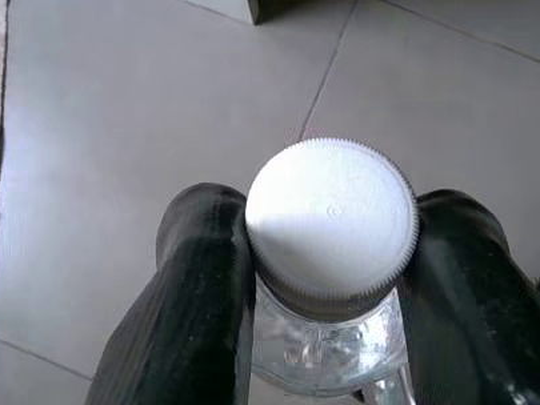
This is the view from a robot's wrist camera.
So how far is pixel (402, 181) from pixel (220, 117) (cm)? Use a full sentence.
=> Going straight from pixel (402, 181) to pixel (220, 117) covers 59.6 centimetres.
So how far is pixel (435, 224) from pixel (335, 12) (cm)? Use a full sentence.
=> Going straight from pixel (435, 224) to pixel (335, 12) covers 62.6 centimetres.
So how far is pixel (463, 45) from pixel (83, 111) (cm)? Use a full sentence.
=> Going straight from pixel (463, 45) to pixel (83, 111) covers 48.0 centimetres.
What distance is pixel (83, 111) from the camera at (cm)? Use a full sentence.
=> Pixel (83, 111) is at a depth of 68.3 centimetres.
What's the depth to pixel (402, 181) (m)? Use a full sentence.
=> Relative to the camera, pixel (402, 181) sits at a depth of 0.084 metres.
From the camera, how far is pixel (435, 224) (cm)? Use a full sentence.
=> The z-distance from the camera to pixel (435, 224) is 7.5 centimetres.
